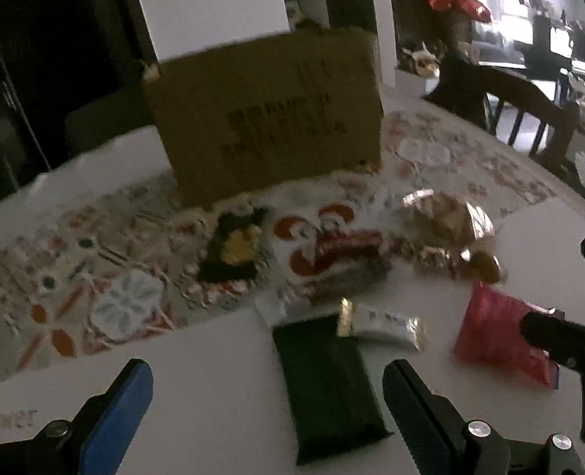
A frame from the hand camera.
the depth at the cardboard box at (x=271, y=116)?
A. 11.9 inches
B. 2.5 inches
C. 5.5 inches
A. 11.9 inches
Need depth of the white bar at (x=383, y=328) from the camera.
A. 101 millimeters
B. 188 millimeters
B. 188 millimeters
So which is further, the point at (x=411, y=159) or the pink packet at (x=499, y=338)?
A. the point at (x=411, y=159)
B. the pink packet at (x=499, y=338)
A. the point at (x=411, y=159)
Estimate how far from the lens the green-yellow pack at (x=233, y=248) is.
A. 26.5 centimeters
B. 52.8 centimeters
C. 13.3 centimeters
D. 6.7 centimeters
A. 26.5 centimeters
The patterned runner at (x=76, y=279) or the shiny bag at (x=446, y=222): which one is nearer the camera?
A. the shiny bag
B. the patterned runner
A. the shiny bag
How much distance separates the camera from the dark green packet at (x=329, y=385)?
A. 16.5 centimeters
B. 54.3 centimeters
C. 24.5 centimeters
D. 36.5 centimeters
A. 16.5 centimeters
